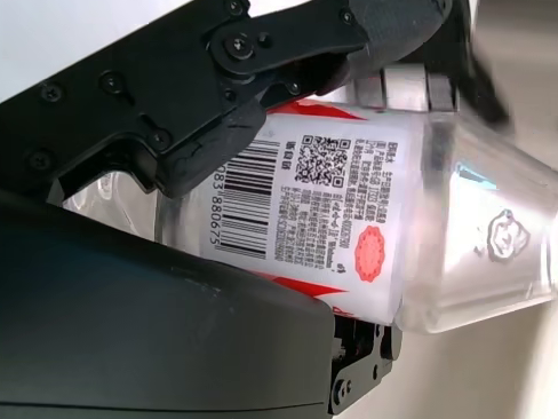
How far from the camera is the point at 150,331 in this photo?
0.062 metres

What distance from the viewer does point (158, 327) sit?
63mm

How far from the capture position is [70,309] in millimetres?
56

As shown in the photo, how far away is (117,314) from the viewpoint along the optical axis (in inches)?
2.33

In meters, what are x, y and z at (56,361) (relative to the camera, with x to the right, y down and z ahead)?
(-0.026, 0.018, 0.054)

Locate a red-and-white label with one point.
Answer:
[331, 196]

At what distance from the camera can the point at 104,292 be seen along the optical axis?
5.8 cm

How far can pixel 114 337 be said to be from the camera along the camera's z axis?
5.9cm

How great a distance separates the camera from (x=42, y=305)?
5.4 cm

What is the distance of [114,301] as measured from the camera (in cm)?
5.9
